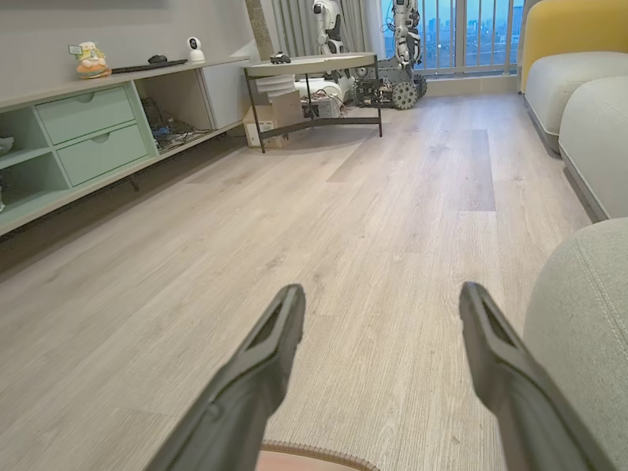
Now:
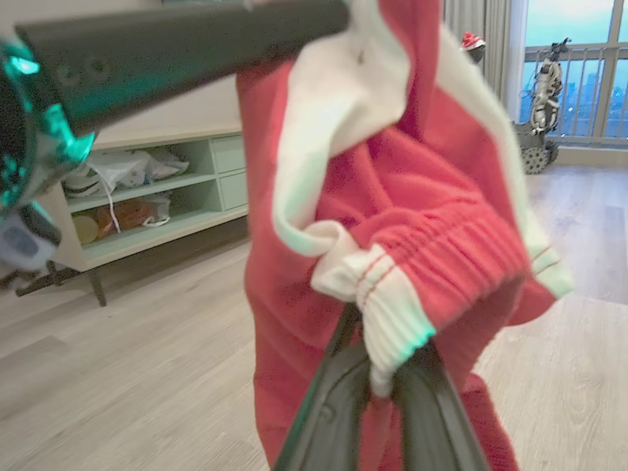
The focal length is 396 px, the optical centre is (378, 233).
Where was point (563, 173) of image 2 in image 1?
[434, 105]
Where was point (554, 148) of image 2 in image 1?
[422, 82]
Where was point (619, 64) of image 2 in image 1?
out of view
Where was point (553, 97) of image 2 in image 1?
[413, 28]
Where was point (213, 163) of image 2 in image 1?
[44, 134]
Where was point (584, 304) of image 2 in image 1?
[457, 217]
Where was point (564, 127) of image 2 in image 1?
[429, 60]
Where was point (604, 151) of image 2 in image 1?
[468, 79]
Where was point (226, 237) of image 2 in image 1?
[83, 217]
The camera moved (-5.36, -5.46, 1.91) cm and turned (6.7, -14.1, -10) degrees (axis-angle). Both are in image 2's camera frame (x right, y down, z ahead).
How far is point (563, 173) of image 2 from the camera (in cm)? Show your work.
In image 1: (434, 105)
Lens distortion: small
With the camera's turn undone = (434, 105) rotated by (-6.7, 14.1, 10) degrees = (554, 168)
Disparity in x = 554 − 563 = -9 px, too small to triangulate
Estimated depth ≈ 313.8 cm
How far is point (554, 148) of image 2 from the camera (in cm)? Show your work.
In image 1: (422, 82)
Lens distortion: small
With the camera's turn undone = (422, 82) rotated by (-6.7, 14.1, 10) degrees = (545, 144)
Disparity in x = 545 − 554 = -9 px, too small to triangulate
Estimated depth ≈ 341.9 cm
